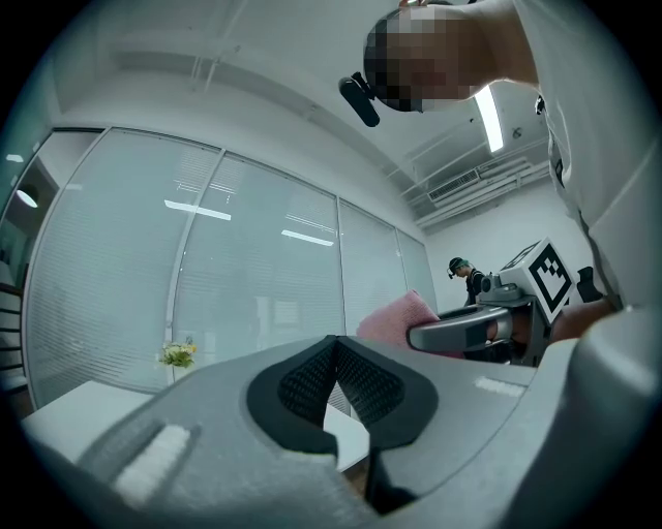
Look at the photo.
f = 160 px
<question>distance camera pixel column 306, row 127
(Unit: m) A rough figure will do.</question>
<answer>~1.5 m.</answer>
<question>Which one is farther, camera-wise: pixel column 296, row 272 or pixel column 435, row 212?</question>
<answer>Pixel column 435, row 212.</answer>
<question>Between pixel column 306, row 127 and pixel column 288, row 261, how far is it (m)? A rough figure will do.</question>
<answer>~1.7 m.</answer>
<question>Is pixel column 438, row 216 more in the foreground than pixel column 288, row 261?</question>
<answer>No.</answer>
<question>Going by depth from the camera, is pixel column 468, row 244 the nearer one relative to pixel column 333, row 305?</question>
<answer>No.</answer>
